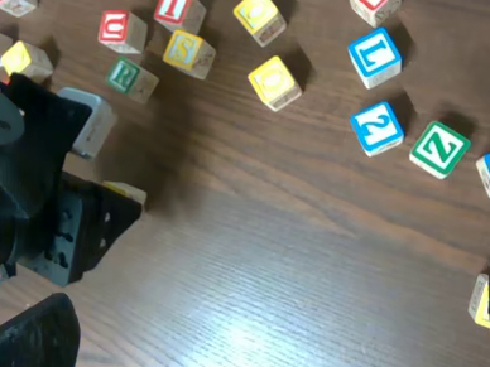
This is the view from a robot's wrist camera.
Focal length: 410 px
Tearing strips off a print of this image starting at its top, which of the yellow block seen at (255,10) or the green-lettered block seen at (441,146) is torn away first? Return JSON.
=> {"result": "the yellow block"}
For the green-lettered block seen at (441,146) to be kept by the crop, which half of the frame should be trimmed off, right or left? Return JSON.
=> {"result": "left"}
